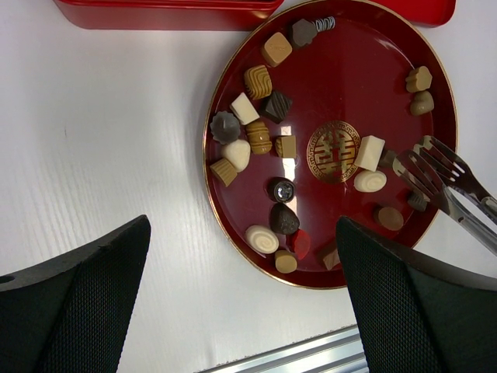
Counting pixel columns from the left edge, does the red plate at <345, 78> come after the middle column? yes
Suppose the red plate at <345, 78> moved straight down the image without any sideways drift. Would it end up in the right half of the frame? yes
